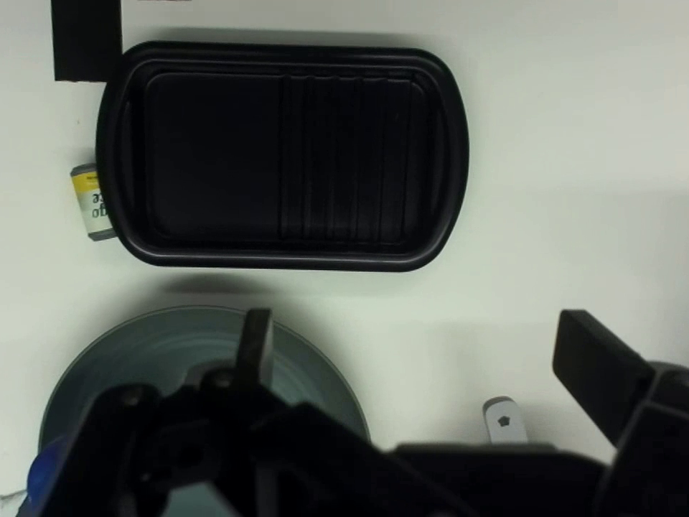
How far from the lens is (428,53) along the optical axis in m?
0.361

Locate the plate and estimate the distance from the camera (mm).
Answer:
(150, 344), 392 mm

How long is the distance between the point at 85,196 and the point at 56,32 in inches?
4.77

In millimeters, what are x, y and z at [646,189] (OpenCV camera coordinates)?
(225, -51, 411)

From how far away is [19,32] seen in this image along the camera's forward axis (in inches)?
14.38

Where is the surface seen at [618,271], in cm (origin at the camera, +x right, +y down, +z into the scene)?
(21.0, 1.0, 42.0)

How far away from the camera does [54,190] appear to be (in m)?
0.383

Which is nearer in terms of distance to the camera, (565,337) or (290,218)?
(565,337)

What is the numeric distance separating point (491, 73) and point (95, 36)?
28.7cm

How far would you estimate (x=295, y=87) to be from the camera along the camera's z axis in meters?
0.379

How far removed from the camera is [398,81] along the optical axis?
0.381 meters

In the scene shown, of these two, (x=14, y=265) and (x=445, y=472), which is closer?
(x=445, y=472)

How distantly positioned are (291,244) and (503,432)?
0.195m

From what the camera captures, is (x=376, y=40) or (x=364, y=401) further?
(x=364, y=401)

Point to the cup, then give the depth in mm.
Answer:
(40, 469), 328 mm

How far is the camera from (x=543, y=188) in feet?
1.332

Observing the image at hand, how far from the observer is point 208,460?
115mm

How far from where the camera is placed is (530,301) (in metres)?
0.421

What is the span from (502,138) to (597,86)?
7.6 centimetres
